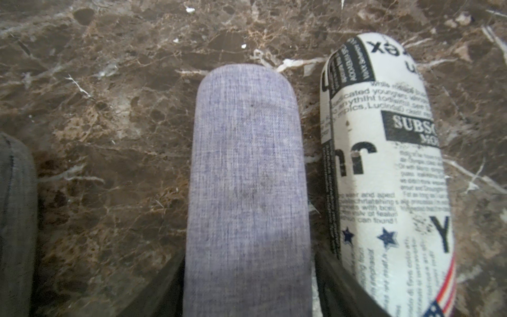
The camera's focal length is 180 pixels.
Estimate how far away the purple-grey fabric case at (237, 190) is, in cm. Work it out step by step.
Physical size ≈ 5.8 cm
Endpoints: (189, 190), (306, 190)
Size in pixels = 306 - 189 = 117 px
Depth = focal length · physical size / size in pixels = 180 · 5.8 / 117 = 8.9 cm
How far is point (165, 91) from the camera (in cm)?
13.3
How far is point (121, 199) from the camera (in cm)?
11.5
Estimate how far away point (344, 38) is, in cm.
15.0
